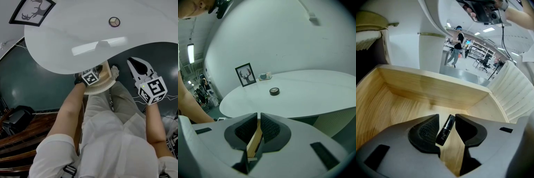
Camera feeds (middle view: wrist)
Q: What distance is the small round black case near (274, 91) from the camera at? Use inches. Tell me briefly.
A: Somewhere near 9.8 inches.
Q: Depth of the white oval table near (305, 94) from the viewer? Use inches. Tell me briefly.
A: 7.8 inches from the camera.
Q: How far is the small round black case near (274, 91) located from the white oval table near (305, 94)? Use inches. Tell me briefly.
A: About 5.2 inches, straight-line.
Q: Is it more than 16 inches from the camera to the point at (276, 65)? Return a boolean.
A: true
Q: For this image, determine the depth of the point at (215, 82). Use inches. Answer in a sentence.
A: It's about 60.3 inches away.
Q: Need the farther of the point at (246, 67) and the point at (227, 101) from the camera. Answer in a sentence.
A: The point at (246, 67) is the farther one.
Q: Are the camera and the point at (227, 86) less than 23 inches apart? Return a boolean.
A: false
Q: The point at (266, 100) or the point at (284, 103): which one is farther away from the camera? Tell me briefly.
A: the point at (266, 100)
